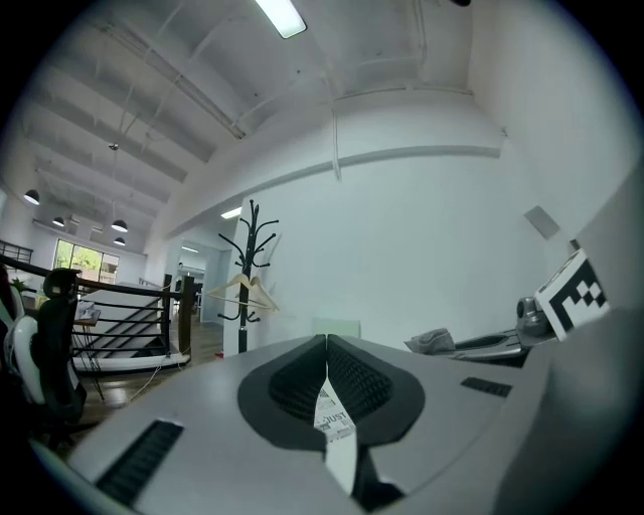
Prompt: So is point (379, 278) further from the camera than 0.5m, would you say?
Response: yes

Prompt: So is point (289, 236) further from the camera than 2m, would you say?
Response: no

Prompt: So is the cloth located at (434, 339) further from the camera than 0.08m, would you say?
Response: yes

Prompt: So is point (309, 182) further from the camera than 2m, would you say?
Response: no

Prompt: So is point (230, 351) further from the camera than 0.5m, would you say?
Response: yes

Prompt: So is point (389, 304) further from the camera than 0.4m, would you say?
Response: yes

